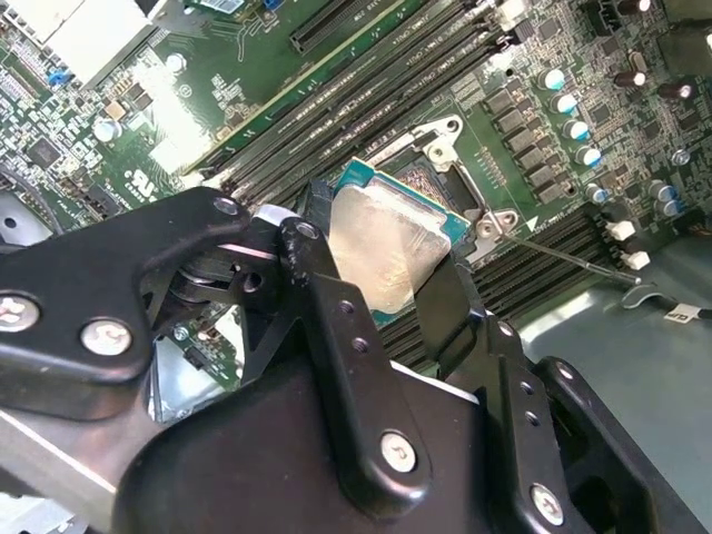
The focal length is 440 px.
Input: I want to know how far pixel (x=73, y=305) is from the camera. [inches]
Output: 2.4 in.
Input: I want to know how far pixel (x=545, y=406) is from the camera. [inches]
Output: 3.6 in.
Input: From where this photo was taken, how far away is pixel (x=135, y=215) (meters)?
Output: 0.084 m.
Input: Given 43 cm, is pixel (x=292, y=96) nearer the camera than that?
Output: Yep.
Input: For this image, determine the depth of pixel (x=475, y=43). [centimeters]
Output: 18.5 cm.
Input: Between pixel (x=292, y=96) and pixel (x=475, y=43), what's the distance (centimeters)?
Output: 8.1 cm.
